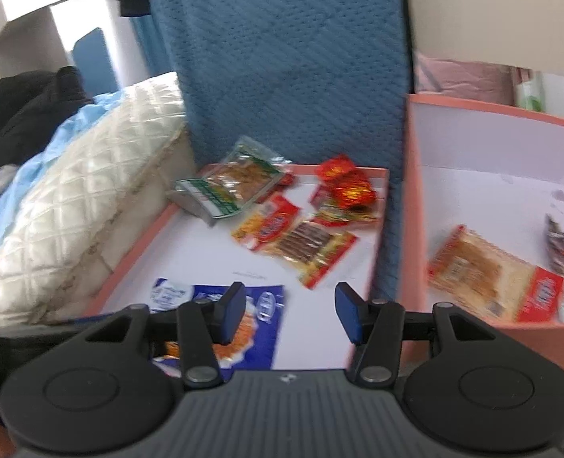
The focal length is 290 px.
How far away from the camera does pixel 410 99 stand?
339 mm

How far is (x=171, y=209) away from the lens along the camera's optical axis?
441mm

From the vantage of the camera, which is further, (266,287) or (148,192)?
(148,192)

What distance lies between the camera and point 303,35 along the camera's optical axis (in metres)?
0.324

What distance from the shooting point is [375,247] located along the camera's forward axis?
1.094ft

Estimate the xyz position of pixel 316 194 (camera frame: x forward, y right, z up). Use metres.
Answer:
(0.412, 0.048, 0.048)

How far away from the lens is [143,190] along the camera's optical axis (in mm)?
395

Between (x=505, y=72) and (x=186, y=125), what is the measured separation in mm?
960

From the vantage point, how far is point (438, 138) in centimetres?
36.8

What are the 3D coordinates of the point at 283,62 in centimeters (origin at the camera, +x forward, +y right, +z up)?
(35.7, 0.2, 22.5)

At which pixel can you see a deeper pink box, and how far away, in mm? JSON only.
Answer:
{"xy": [481, 109], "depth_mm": 317}

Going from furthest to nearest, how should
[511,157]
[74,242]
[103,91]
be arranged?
1. [103,91]
2. [511,157]
3. [74,242]

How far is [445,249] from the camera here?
0.931ft

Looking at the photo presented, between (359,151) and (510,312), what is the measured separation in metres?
0.293

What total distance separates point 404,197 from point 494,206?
13.2 cm

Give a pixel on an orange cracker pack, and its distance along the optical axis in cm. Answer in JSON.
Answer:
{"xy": [485, 279], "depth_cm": 24.7}

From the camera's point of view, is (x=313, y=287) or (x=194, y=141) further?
(x=194, y=141)

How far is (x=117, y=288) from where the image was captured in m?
0.356

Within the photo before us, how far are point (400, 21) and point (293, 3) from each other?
136 mm
